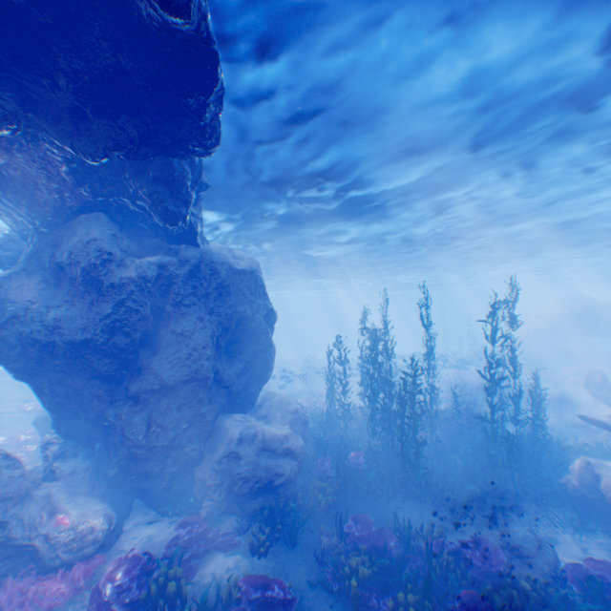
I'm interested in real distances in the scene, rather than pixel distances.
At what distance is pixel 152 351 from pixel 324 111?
9347 mm

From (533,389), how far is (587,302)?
25.8 metres

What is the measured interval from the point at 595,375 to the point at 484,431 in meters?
14.3

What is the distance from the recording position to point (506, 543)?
29.3 ft

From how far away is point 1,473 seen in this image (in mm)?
8578

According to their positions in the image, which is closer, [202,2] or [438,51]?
[202,2]

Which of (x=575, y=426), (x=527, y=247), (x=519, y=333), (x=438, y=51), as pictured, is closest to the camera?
(x=438, y=51)

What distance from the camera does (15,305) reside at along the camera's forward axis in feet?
31.0

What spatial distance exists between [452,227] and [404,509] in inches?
624

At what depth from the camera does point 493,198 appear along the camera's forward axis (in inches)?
586

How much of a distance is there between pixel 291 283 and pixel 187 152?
111ft

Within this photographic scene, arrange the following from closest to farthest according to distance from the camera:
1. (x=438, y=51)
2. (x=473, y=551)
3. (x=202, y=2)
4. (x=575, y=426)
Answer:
1. (x=202, y=2)
2. (x=438, y=51)
3. (x=473, y=551)
4. (x=575, y=426)

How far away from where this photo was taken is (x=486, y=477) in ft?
42.0

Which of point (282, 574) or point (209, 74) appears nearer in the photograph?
point (209, 74)

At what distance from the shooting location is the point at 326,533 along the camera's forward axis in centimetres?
988

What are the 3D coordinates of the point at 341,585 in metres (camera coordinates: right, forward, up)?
(0.92, 7.86, -7.20)

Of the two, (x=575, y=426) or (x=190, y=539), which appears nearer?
(x=190, y=539)

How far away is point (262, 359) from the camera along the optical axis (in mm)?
14211

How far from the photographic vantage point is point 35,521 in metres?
8.30

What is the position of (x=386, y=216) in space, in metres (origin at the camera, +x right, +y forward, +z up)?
(4.49, 17.02, 4.97)

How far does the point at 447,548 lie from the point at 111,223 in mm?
14285

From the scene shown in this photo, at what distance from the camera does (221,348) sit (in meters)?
12.5

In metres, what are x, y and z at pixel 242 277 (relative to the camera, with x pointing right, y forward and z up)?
(-2.60, 12.69, 1.17)
